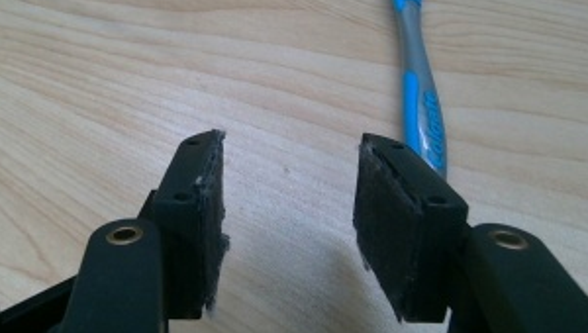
- camera range to the spot at column 520, row 138: 5.7 in
- toothbrush (x, y): column 418, row 85
